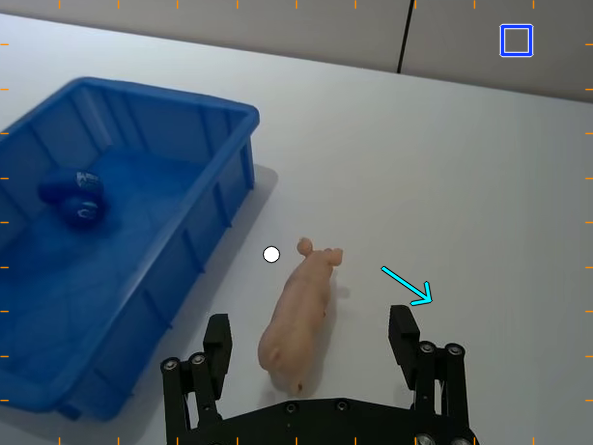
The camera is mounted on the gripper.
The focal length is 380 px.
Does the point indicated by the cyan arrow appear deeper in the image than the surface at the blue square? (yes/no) No
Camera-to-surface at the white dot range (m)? 0.301m
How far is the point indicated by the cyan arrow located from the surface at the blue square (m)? 0.332m
